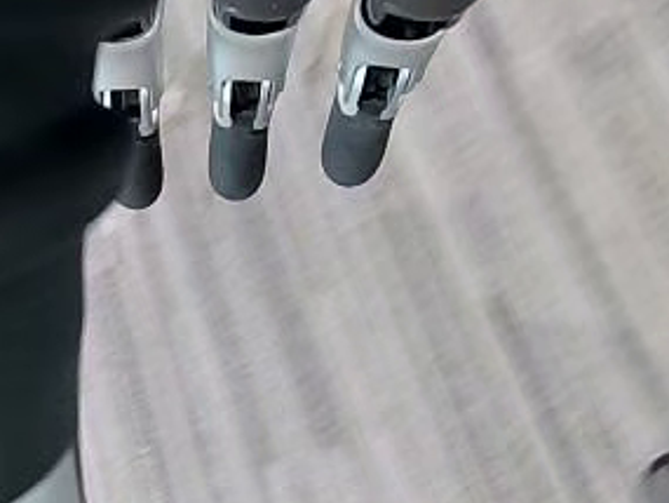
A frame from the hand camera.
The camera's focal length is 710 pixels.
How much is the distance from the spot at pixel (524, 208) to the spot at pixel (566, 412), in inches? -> 6.3
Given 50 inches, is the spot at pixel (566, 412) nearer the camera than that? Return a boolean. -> True
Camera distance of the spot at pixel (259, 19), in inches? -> 5.3
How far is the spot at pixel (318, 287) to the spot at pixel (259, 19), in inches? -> 21.1
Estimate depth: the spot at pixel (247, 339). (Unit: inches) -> 26.9
